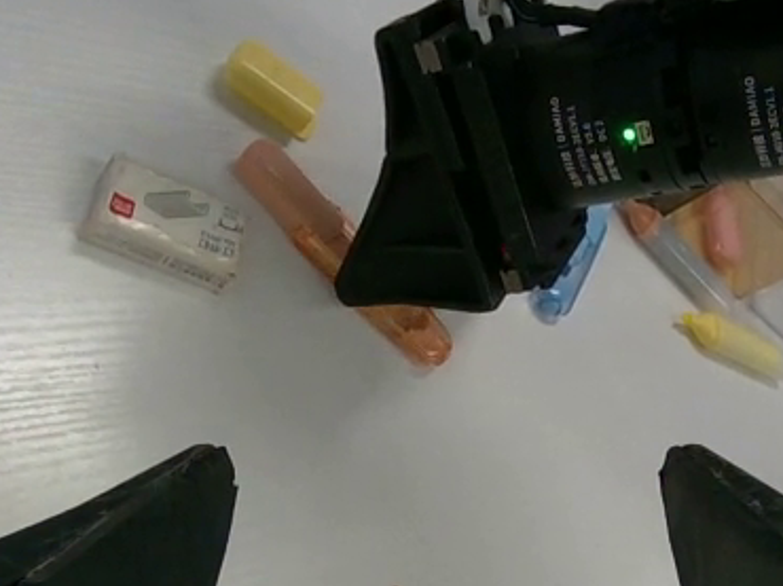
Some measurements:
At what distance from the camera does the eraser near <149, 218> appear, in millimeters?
Maybe 283 mm.
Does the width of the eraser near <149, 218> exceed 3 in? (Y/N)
N
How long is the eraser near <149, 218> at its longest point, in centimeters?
Looks like 5.1 cm.
